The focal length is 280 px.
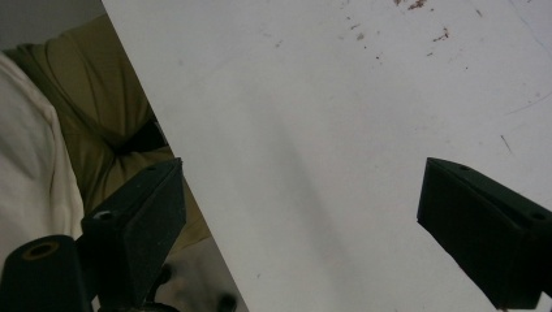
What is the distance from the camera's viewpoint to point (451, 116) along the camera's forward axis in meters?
0.221

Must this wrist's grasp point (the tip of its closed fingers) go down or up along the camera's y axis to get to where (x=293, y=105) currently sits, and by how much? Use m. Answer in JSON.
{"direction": "up", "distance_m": 0.048}

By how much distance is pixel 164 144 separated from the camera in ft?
1.595

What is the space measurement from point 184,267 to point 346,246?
0.815m

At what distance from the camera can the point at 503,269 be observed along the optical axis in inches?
2.65

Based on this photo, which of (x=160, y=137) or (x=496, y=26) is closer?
(x=496, y=26)

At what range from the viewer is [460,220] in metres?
0.080

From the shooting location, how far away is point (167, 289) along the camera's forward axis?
90.1 cm

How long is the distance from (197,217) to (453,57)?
13.24 inches

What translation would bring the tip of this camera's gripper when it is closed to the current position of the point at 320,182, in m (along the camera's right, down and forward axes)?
(0.027, 0.015, 0.114)

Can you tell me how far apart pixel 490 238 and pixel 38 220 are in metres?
0.377

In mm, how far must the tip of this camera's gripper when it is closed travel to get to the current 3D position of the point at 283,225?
124

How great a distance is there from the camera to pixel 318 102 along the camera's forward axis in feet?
0.760

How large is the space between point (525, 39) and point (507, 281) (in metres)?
0.241

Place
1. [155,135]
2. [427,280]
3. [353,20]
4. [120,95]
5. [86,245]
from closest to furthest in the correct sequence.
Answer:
[86,245], [427,280], [353,20], [120,95], [155,135]

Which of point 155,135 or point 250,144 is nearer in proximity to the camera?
point 250,144

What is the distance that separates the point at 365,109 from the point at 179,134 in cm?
15.6

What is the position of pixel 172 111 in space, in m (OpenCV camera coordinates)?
(-0.089, -0.038, 0.243)

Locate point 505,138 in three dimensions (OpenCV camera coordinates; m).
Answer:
(0.177, -0.013, 0.216)

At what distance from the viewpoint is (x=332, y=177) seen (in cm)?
22.6

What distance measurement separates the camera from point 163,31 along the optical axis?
25.0cm

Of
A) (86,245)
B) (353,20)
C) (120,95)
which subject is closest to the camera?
(86,245)

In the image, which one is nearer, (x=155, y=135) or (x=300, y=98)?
(x=300, y=98)

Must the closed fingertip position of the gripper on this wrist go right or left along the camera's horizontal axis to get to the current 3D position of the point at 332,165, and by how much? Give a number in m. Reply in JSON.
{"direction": "right", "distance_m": 0.037}

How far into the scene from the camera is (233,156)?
23.5cm

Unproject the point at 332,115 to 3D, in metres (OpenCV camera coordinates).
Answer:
(0.046, -0.033, 0.230)
